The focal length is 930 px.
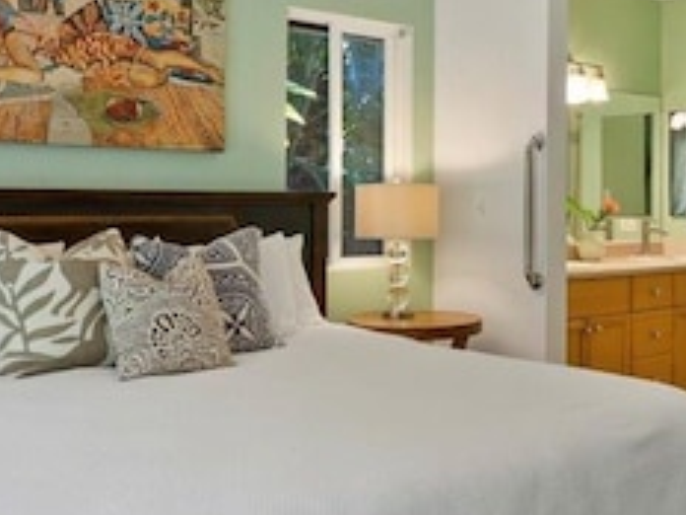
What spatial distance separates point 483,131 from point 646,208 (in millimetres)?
1911

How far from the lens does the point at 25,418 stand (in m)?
2.18

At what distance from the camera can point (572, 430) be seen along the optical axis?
210cm

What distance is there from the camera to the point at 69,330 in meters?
2.74

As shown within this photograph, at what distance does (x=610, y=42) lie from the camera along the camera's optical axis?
5.56 meters

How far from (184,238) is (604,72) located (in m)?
3.09

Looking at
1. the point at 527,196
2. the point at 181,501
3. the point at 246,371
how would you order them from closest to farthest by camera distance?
the point at 181,501
the point at 246,371
the point at 527,196

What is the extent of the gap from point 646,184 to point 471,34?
201 centimetres

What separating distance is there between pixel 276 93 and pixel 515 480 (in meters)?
2.58

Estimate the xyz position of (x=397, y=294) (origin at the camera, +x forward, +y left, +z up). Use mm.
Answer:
(4292, -263, -163)

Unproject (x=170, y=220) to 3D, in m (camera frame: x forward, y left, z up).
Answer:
(3.60, 0.65, 0.15)

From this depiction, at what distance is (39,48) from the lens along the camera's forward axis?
11.2 ft

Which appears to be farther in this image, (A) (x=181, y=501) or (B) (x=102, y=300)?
(B) (x=102, y=300)

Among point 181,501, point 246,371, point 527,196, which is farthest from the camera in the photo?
point 527,196

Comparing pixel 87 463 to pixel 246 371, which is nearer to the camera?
pixel 87 463

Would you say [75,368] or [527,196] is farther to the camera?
[527,196]

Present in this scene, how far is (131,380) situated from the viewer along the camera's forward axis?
2.59 meters

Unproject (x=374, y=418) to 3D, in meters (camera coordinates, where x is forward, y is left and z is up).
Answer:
(2.15, -0.08, -0.36)

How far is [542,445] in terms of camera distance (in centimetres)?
201

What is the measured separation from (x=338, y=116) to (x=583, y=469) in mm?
2737

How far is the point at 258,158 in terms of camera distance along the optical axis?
4065 mm

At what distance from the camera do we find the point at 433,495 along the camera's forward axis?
5.80ft

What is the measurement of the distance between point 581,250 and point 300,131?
1854 mm
